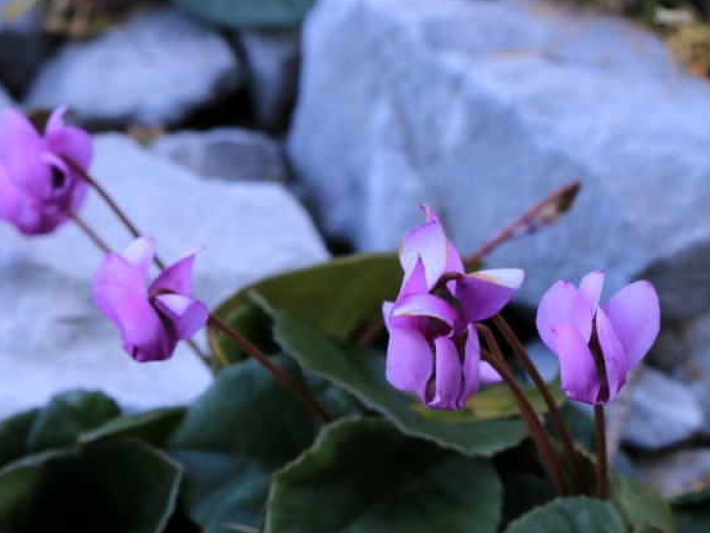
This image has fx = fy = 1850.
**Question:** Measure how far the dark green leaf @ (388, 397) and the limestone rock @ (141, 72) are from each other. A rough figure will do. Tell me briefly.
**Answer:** 0.18 m or so.

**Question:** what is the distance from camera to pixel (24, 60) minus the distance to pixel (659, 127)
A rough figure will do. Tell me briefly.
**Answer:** Close to 0.09 m.

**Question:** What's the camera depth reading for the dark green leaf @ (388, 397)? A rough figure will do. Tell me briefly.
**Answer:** About 0.32 m from the camera.

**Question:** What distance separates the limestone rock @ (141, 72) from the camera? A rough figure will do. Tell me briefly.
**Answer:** Roughly 0.47 m from the viewpoint.

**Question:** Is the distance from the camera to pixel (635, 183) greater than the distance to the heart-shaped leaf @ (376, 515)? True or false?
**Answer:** true

